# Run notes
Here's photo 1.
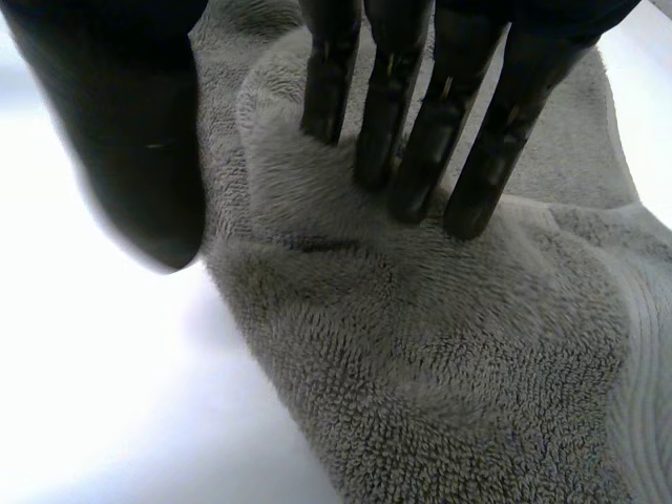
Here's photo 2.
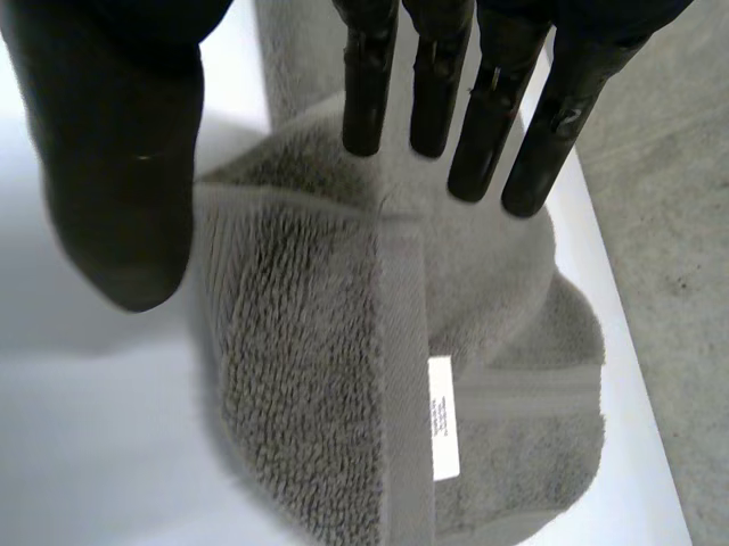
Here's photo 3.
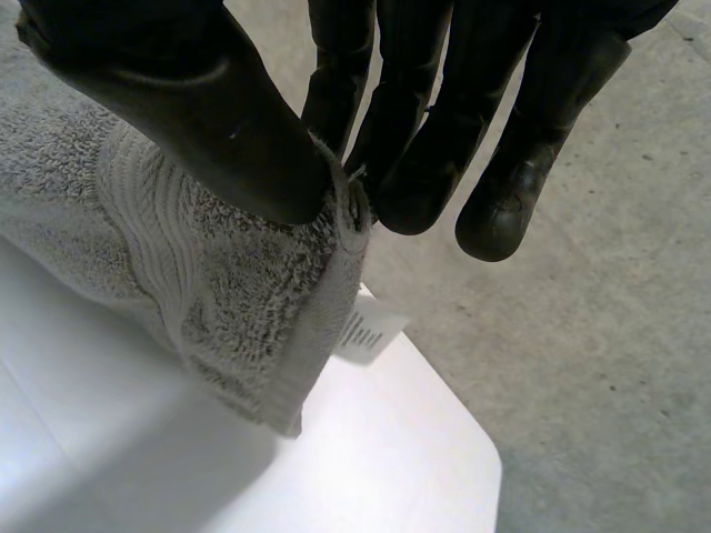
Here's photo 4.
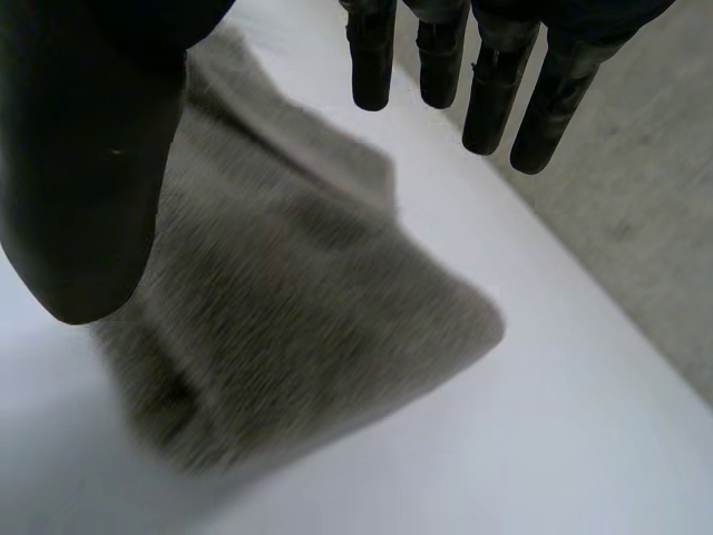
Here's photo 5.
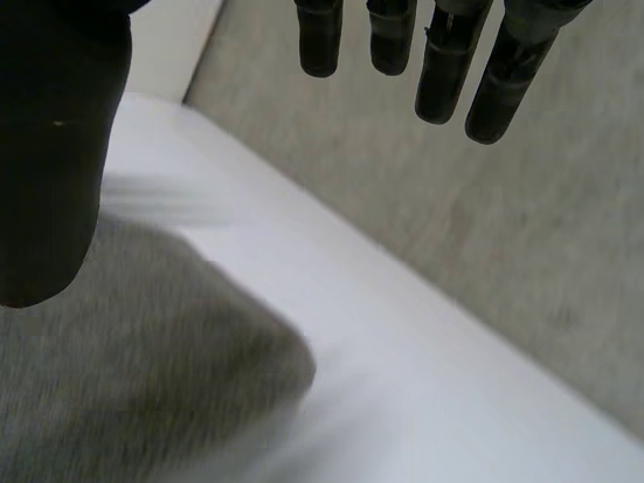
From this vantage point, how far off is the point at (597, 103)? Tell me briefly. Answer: Looks like 22.5 in.
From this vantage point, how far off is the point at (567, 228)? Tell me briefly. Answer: It's roughly 23.5 in from the lens.
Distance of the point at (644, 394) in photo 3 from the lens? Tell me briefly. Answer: Approximately 25.6 in.
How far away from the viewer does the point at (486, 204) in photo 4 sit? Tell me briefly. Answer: The camera is 22.1 in from the point at (486, 204) in photo 4.
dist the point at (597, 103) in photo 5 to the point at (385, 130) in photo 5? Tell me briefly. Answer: Roughly 11.0 in.
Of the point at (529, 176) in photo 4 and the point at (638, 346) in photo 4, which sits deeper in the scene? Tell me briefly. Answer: It would be the point at (529, 176) in photo 4.
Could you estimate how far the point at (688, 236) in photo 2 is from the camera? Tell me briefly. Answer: I'd estimate 23.1 in.
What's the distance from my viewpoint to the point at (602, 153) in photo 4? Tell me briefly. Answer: It's 23.9 in away.
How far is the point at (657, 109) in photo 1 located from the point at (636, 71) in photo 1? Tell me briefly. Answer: roughly 2.4 in
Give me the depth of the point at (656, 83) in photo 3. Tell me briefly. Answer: About 22.3 in from the camera.
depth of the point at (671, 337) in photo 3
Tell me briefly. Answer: About 24.4 in.
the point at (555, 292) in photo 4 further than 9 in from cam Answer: yes
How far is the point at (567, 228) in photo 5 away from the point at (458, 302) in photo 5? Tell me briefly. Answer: Close to 6.8 in.
